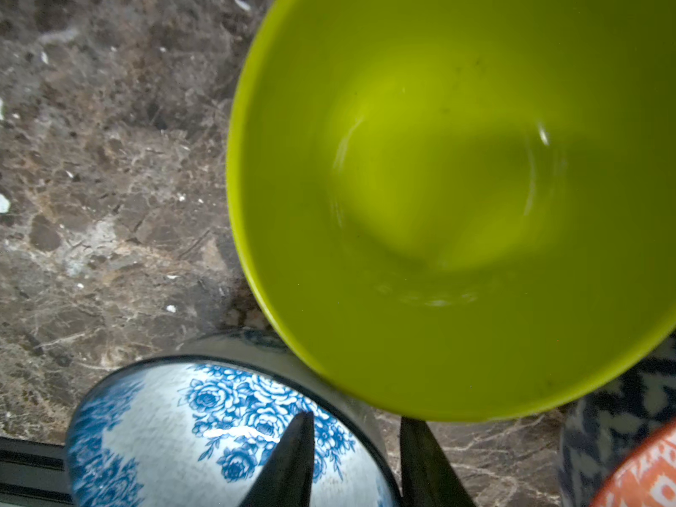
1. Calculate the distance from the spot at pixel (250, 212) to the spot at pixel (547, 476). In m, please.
roughly 0.189 m
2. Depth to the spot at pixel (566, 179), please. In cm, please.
roughly 9.0 cm
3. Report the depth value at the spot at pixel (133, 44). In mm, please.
roughly 115 mm
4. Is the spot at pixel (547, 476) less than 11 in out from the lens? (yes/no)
yes
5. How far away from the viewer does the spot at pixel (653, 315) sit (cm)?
roughly 6.6 cm
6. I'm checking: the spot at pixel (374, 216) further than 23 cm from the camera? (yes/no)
no
